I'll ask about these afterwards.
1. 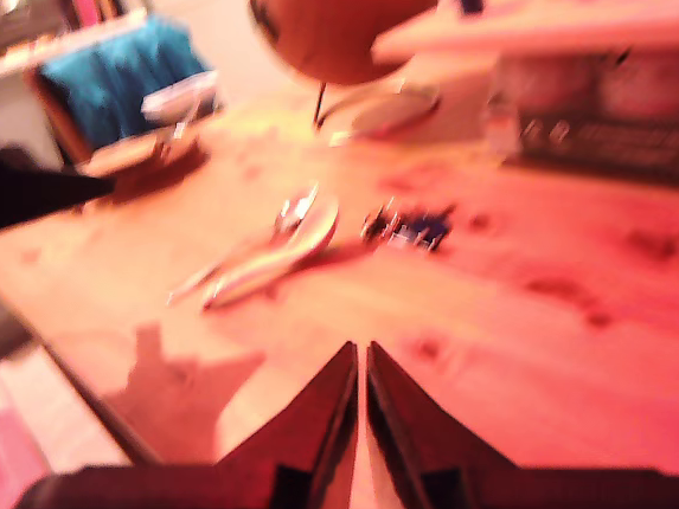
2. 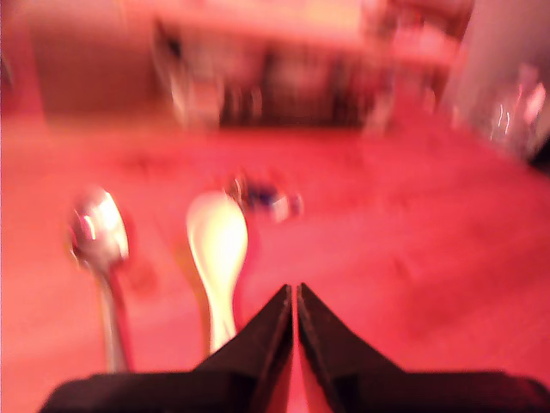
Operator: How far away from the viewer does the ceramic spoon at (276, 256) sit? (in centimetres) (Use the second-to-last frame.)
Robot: It's about 49.7 cm away.
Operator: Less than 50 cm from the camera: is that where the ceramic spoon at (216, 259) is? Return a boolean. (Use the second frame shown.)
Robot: true
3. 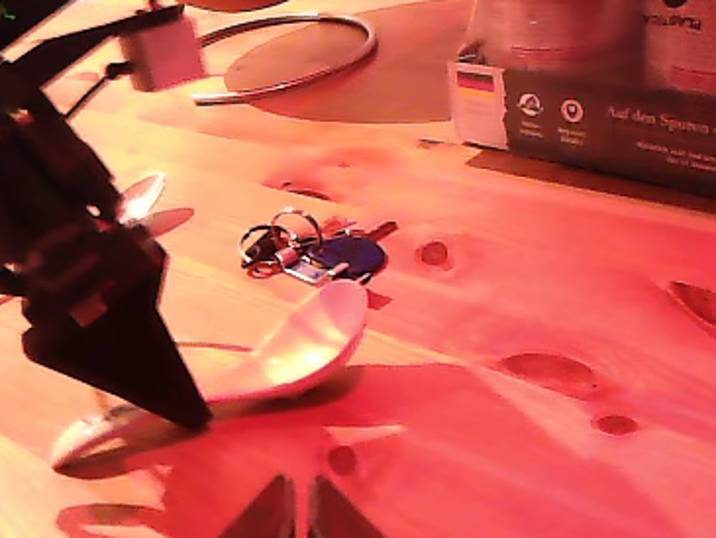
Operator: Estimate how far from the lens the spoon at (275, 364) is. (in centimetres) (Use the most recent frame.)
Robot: Close to 38.9 cm.
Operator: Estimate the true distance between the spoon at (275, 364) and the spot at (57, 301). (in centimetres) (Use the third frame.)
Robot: Approximately 11.1 cm.
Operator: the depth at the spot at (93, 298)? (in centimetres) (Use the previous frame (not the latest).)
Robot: That's 25.3 cm.
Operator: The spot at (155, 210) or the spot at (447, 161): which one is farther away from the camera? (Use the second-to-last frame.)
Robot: The spot at (447, 161), by depth.
